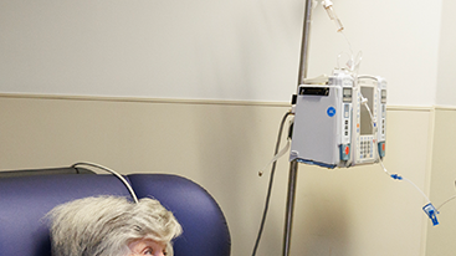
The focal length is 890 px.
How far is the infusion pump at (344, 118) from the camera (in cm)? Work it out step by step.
Opposite edges: (338, 70), (338, 167)
True span ≈ 24.0 cm
Span in the image = 167 − 70 = 97 px
Distance = focal length × true span / span in the image = 890 × 24.0 / 97 = 220.2 cm
